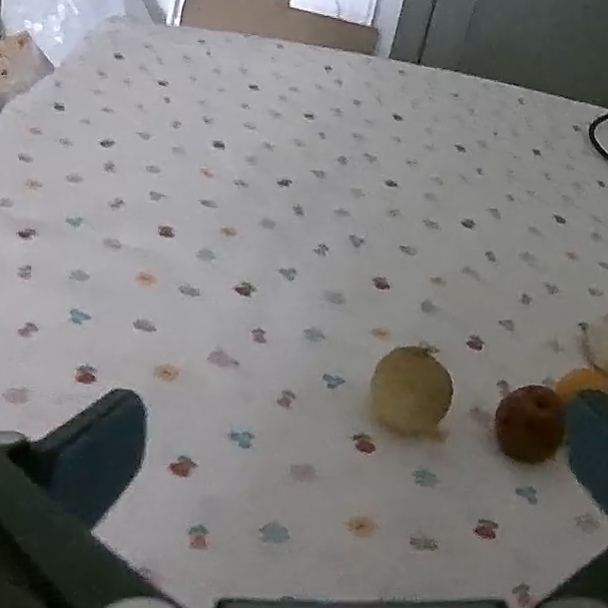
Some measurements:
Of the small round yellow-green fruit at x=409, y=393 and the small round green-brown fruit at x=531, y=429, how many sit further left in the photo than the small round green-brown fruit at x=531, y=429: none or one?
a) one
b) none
a
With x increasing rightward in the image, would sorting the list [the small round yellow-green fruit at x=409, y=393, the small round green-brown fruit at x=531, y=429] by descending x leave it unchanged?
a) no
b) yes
a
